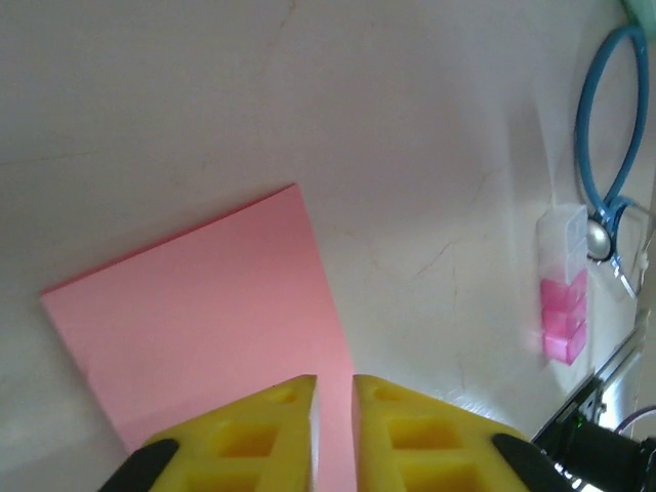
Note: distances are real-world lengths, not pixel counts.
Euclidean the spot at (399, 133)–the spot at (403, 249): 2.4 inches
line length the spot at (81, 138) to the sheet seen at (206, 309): 2.8 inches
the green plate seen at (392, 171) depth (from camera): Not visible
